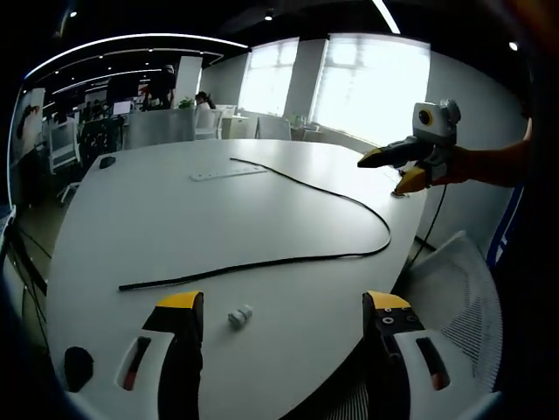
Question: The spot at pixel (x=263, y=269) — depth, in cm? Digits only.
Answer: 29.9

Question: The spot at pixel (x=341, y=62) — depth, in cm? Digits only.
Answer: 221.3

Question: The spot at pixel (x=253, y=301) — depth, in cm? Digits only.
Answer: 24.2

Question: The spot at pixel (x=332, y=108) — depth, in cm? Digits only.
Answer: 264.1

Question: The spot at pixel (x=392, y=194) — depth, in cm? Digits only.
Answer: 84.9

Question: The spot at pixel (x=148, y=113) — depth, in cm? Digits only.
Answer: 75.1

